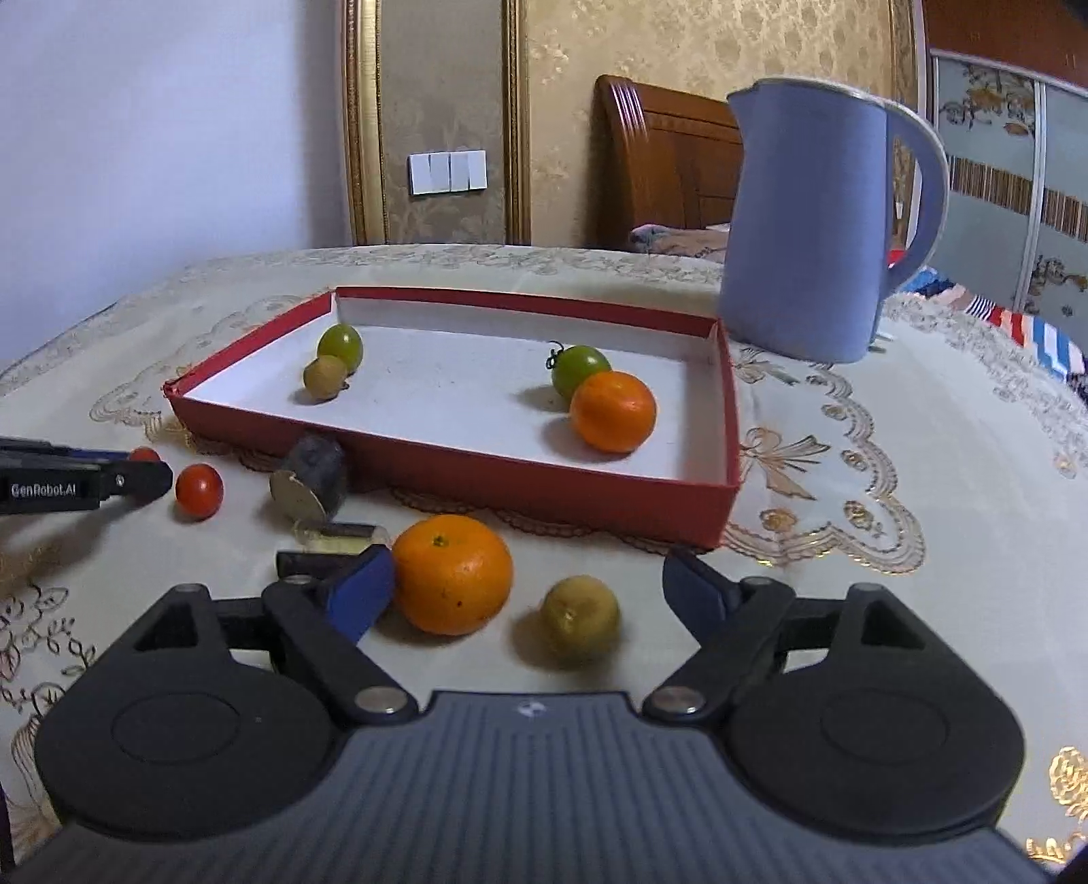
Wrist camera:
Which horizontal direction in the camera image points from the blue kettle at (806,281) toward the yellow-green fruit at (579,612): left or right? left
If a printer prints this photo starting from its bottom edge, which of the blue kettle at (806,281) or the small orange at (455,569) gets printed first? the small orange
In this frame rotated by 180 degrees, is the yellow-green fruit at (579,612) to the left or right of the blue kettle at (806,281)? right
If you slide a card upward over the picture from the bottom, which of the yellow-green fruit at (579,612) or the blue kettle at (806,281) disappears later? the blue kettle
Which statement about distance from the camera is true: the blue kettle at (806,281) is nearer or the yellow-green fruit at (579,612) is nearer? the yellow-green fruit is nearer
